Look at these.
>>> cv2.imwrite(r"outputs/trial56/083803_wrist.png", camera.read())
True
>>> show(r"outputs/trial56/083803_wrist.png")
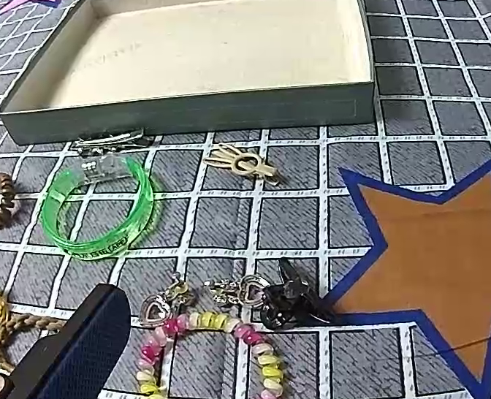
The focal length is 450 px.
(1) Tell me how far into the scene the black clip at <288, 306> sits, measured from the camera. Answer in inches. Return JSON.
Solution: {"value_in": 8.3}
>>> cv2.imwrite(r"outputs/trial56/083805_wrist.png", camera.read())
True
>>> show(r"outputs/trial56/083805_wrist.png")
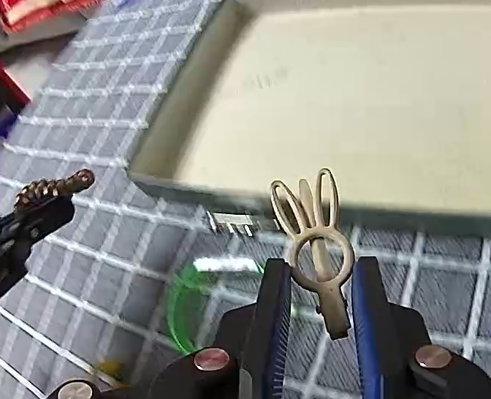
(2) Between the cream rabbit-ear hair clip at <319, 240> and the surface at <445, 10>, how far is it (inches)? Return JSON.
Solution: {"value_in": 11.2}
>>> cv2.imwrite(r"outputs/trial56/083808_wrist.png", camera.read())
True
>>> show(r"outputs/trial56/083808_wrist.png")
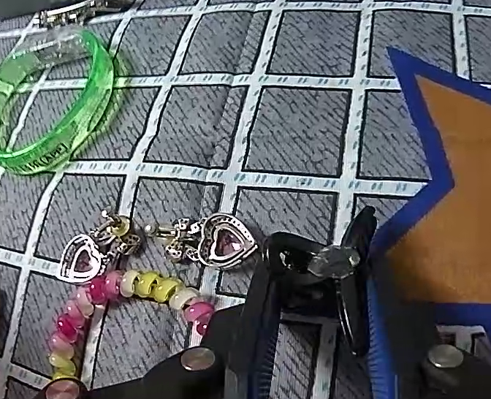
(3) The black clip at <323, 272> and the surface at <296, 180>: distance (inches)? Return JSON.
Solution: {"value_in": 1.7}
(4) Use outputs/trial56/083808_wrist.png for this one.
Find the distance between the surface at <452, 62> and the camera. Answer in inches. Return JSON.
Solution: {"value_in": 6.0}
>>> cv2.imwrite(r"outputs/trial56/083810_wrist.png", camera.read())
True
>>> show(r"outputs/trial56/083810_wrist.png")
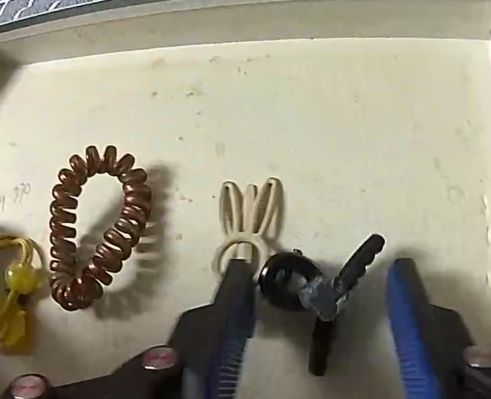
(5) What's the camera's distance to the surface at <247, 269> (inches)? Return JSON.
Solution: {"value_in": 4.9}
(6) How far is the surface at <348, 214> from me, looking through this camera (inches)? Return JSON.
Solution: {"value_in": 5.8}
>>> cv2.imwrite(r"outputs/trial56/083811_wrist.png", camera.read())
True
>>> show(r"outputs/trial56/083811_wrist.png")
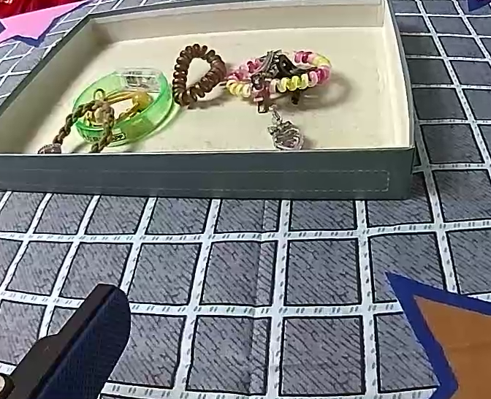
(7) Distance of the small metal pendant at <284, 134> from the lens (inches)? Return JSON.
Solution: {"value_in": 10.7}
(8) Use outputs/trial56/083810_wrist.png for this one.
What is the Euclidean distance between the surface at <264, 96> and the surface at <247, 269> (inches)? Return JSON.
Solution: {"value_in": 3.2}
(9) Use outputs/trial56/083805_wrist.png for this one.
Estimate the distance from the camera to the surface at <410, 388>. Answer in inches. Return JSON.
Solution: {"value_in": 2.9}
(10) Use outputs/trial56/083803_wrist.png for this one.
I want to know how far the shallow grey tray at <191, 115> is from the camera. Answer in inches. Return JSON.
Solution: {"value_in": 12.0}
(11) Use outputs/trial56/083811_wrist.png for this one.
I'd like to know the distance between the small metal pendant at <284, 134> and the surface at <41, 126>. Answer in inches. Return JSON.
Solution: {"value_in": 7.9}
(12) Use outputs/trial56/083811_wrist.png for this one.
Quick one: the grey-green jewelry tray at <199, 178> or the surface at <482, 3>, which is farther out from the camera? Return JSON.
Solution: {"value": "surface at <482, 3>"}
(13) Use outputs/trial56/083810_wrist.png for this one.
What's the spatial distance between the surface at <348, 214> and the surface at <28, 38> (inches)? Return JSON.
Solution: {"value_in": 8.0}
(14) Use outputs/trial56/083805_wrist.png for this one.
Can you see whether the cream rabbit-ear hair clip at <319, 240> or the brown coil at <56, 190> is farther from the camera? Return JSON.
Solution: {"value": "brown coil"}
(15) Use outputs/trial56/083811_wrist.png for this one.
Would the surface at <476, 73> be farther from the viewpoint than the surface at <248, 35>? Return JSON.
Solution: {"value": false}
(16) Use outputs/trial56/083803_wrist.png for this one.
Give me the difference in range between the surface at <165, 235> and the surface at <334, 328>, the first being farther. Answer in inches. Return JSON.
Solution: {"value_in": 2.0}
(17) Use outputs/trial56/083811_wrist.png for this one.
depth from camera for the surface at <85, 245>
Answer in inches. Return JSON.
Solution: {"value_in": 9.6}
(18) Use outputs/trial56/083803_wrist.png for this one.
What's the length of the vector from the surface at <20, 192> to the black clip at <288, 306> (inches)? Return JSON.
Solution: {"value_in": 8.7}
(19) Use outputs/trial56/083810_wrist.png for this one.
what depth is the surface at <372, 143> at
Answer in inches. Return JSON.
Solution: {"value_in": 6.1}
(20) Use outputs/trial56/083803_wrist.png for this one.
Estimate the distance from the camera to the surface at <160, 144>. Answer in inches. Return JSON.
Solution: {"value_in": 12.4}
